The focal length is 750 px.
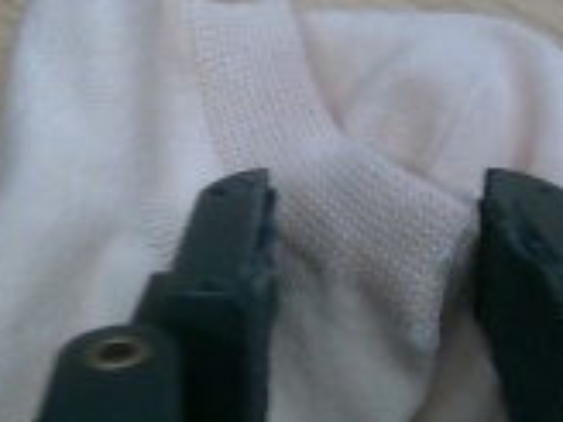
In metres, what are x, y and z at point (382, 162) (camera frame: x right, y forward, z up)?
(0.013, 0.096, 0.006)

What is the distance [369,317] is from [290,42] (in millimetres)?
45

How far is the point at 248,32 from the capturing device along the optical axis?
11.5 centimetres

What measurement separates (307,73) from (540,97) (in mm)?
33

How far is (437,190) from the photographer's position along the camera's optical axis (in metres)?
0.095

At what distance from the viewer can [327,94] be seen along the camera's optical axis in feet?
0.364

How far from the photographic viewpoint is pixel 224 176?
4.03 inches

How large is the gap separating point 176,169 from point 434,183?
35mm

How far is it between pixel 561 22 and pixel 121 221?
0.085 metres

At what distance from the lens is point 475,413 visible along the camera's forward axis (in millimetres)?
87

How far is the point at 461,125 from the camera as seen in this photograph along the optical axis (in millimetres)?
104

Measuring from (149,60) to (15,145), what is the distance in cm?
2.3

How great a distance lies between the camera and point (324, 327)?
0.092 metres

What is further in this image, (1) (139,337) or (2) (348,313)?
(2) (348,313)

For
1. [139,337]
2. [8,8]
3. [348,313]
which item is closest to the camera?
[139,337]

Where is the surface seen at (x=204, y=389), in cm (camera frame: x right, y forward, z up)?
(-0.7, 7.2, -1.7)

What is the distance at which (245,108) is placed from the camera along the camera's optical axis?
10.6 centimetres

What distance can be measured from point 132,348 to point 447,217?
42 mm

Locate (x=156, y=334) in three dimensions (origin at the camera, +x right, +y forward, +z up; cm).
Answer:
(-1.2, 7.1, -1.1)

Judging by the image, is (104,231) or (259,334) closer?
(259,334)

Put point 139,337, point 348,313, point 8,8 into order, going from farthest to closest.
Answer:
point 8,8 → point 348,313 → point 139,337

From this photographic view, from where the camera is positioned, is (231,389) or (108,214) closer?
(231,389)

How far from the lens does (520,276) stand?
7.8 cm
